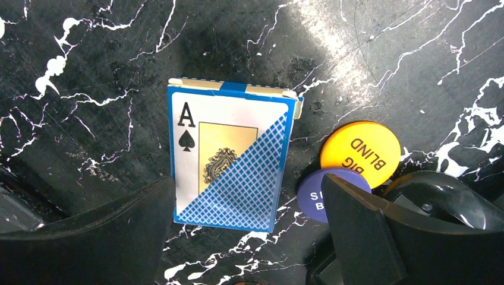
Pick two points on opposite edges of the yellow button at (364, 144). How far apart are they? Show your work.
Real size ≈ 3.2 cm
Endpoints: (354, 170), (374, 122)
Size in the image = √((374 - 354)² + (170 - 122)²) = 52 px
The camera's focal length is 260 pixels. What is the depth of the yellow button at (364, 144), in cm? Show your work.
Depth = focal length · real size / size in the image = 260 · 3.2 / 52 = 16.0 cm
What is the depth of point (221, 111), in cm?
13.1
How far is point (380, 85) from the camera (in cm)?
14.4
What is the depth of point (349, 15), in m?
0.13
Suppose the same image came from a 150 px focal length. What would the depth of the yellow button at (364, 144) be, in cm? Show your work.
Depth = focal length · real size / size in the image = 150 · 3.2 / 52 = 9.2 cm
